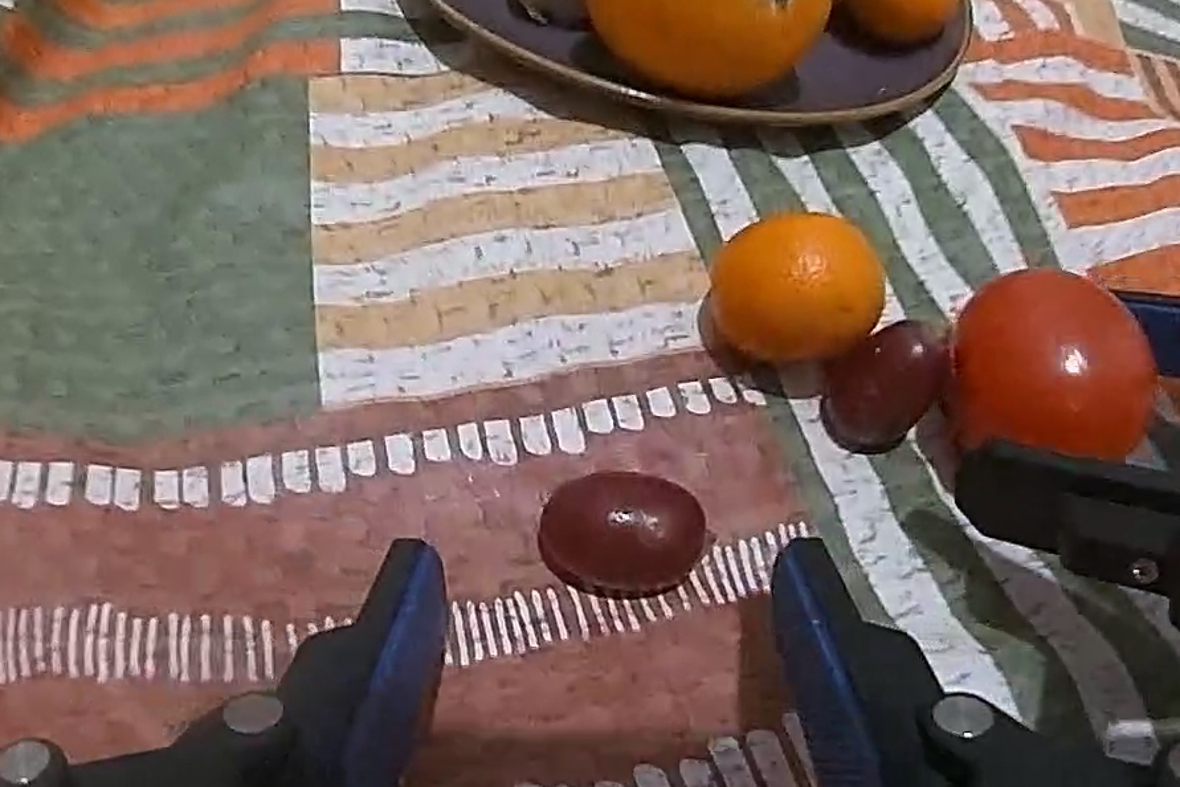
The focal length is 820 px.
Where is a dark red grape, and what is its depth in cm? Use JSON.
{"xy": [621, 534], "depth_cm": 13.0}
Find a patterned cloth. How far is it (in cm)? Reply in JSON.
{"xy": [122, 240], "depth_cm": 16.3}
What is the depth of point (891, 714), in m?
0.08
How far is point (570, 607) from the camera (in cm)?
13.4
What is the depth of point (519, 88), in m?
0.21
